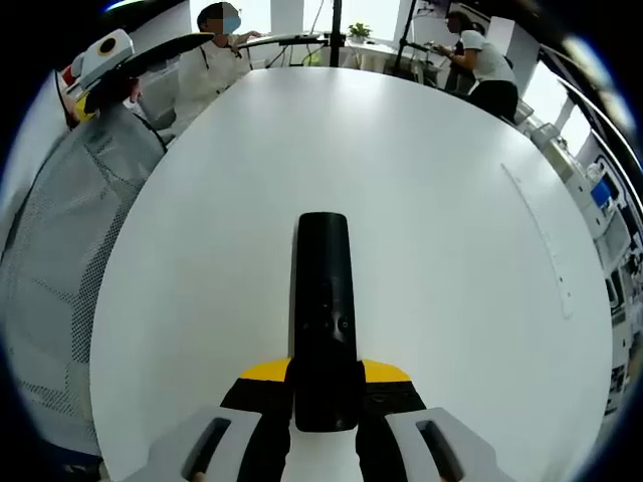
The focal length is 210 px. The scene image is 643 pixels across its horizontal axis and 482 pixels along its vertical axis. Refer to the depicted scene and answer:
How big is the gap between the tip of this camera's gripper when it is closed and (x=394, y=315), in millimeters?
46

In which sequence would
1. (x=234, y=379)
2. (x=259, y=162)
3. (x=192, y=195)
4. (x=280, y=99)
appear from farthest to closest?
(x=280, y=99) → (x=259, y=162) → (x=192, y=195) → (x=234, y=379)

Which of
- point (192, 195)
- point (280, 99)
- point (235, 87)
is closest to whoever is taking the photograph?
point (192, 195)

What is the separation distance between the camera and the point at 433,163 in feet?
0.768

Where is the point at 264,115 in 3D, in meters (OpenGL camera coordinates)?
(-0.092, 0.225, -0.270)

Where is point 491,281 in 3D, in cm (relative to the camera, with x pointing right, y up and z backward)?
(16.7, -2.3, -16.0)

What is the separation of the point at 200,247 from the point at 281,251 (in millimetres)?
74

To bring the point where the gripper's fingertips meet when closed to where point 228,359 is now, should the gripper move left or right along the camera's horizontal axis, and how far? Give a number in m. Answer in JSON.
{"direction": "left", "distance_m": 0.077}

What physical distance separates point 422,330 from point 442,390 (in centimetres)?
5.2

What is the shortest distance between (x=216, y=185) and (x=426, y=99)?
527mm

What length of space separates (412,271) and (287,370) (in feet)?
0.397

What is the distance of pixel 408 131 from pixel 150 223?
1.225ft

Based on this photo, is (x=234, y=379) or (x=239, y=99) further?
(x=239, y=99)

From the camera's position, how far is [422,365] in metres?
0.128

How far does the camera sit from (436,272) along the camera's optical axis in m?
0.162

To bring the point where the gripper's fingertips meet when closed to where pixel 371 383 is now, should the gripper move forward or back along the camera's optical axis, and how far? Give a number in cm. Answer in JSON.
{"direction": "back", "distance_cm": 4.8}

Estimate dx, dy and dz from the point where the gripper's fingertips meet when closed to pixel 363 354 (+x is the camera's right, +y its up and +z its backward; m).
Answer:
(0.016, -0.010, -0.004)

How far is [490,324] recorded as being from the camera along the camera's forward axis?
0.463 feet

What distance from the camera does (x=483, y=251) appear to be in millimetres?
175

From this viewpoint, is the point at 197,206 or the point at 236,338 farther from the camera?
the point at 197,206

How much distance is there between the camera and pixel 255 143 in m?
0.232

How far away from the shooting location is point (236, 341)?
13.1cm

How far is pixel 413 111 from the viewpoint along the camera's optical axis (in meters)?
0.316

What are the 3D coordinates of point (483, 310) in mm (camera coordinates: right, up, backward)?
(145, -48, -147)

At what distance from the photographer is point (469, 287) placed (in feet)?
0.515

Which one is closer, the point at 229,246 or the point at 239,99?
the point at 229,246

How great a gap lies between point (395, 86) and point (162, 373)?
0.692 m
